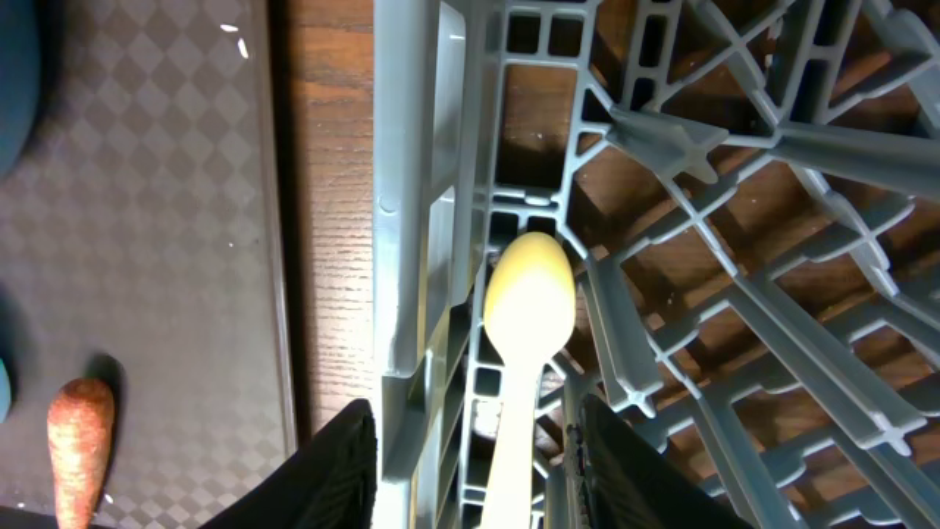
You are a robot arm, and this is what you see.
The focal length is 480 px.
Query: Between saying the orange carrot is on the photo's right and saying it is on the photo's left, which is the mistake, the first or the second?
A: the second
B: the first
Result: B
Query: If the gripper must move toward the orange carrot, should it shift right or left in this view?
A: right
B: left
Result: B
